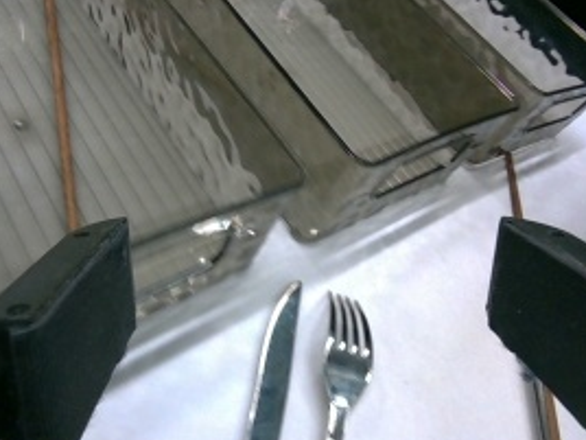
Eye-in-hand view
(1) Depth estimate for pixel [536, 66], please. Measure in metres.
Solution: Approximately 0.456m.
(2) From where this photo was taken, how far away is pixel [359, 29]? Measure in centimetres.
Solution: Maybe 38.7cm.
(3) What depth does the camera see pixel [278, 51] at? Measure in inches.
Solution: About 14.8in from the camera.
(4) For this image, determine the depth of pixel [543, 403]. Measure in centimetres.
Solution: It's 27.4cm away.
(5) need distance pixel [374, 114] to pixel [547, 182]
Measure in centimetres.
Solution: Close to 16.3cm.
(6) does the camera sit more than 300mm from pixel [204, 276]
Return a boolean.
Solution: false
